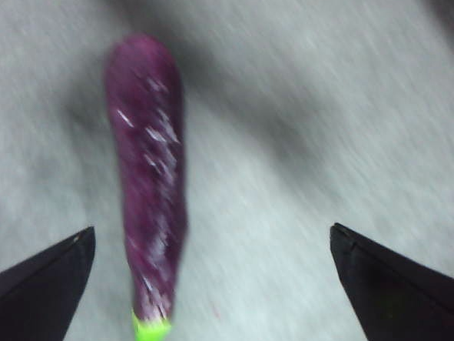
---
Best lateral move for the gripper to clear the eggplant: right.
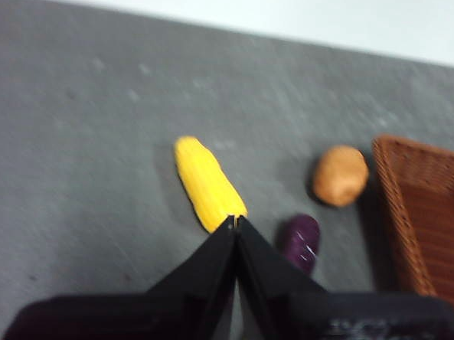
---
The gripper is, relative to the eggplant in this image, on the left.
